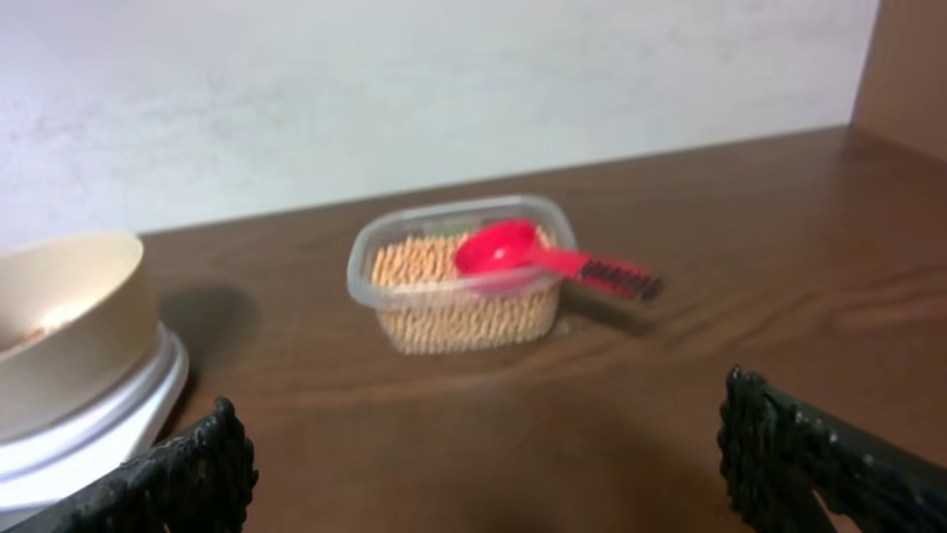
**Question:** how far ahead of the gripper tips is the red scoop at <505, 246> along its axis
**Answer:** 23.9 centimetres.

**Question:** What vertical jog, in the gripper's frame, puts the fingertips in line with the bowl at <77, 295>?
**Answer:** Down: 10.5 centimetres.

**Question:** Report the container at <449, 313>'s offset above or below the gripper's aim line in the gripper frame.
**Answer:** Down: 9.1 centimetres.

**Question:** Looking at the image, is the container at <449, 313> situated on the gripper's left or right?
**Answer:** Left.

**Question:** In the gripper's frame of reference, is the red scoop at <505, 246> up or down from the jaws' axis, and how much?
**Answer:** Down: 5.7 centimetres.

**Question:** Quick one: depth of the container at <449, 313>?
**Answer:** 32.0 centimetres.

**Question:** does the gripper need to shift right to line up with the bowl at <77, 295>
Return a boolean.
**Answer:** False

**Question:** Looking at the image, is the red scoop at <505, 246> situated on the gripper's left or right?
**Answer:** Right.

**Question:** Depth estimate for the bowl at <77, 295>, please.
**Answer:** 37.2 centimetres.

